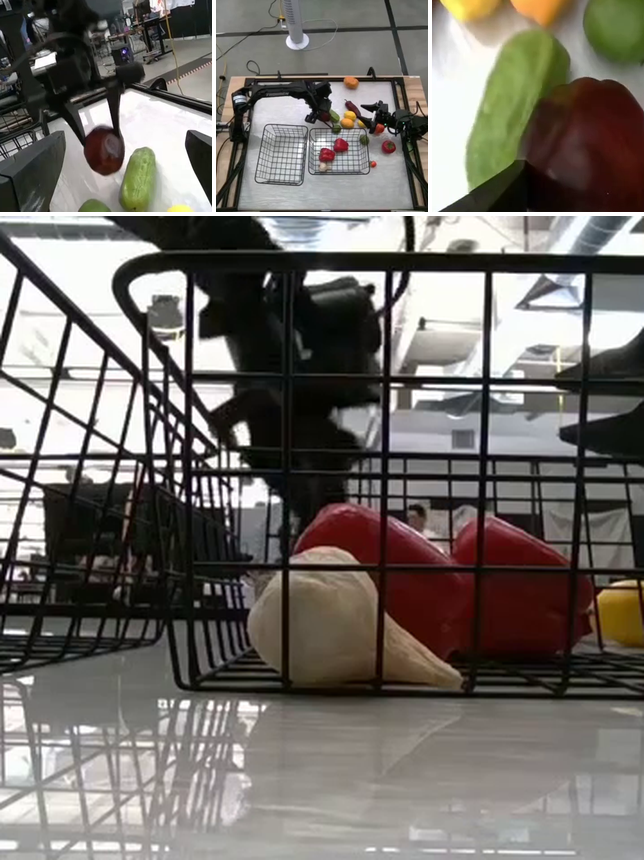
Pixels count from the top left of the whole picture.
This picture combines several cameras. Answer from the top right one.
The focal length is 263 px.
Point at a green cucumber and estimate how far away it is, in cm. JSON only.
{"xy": [508, 109], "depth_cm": 15.1}
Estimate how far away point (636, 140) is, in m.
0.10
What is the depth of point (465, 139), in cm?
20.0
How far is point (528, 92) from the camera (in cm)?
15.1
